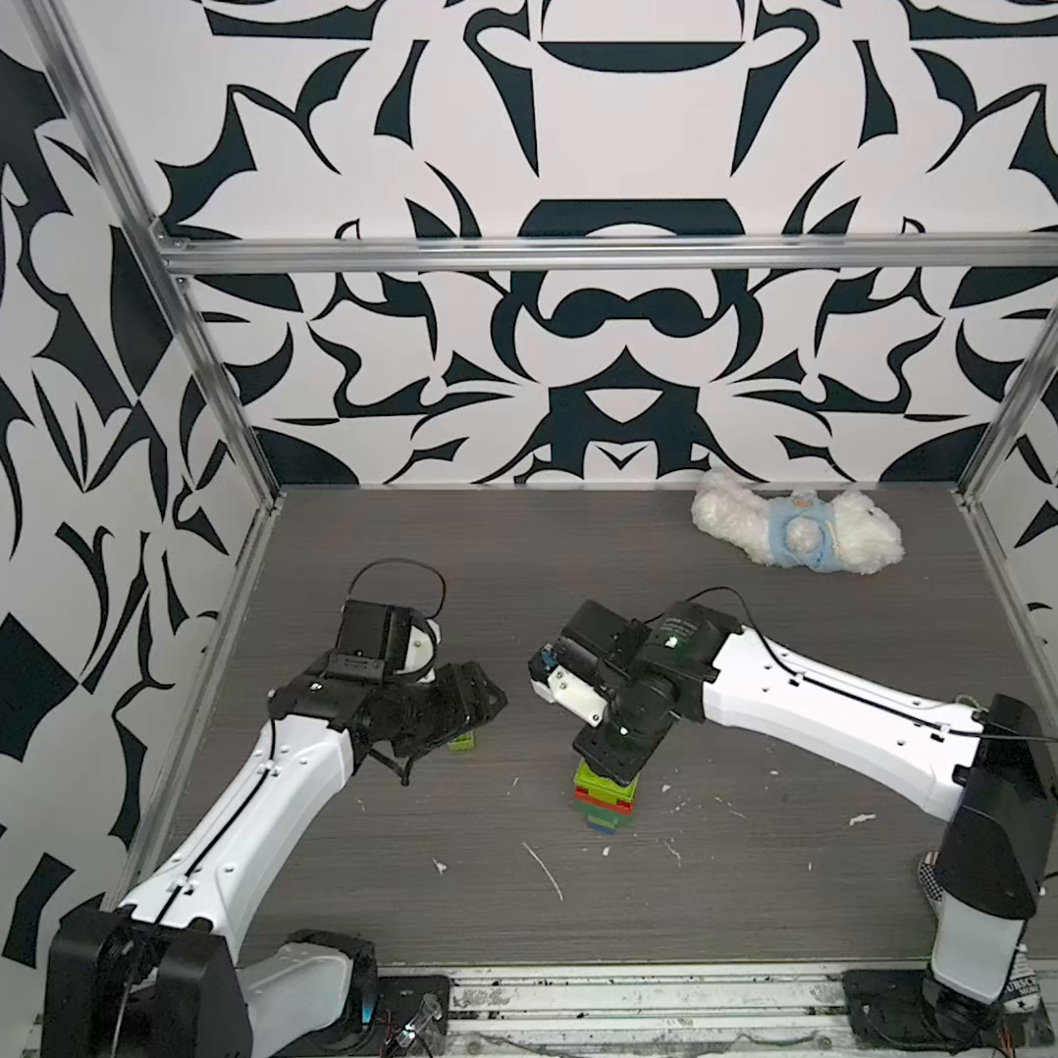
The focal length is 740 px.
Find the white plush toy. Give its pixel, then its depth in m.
(847, 532), 1.054 m
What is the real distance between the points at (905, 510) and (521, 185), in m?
0.783
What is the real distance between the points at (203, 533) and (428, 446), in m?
0.355
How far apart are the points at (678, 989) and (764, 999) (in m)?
0.088
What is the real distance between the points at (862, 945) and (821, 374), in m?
0.769
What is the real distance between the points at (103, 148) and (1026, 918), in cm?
113.0
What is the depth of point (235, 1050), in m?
0.433
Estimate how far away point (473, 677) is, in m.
0.758
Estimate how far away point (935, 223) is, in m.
0.941
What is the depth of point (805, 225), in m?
0.941
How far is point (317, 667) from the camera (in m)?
0.658
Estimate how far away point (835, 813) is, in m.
0.893
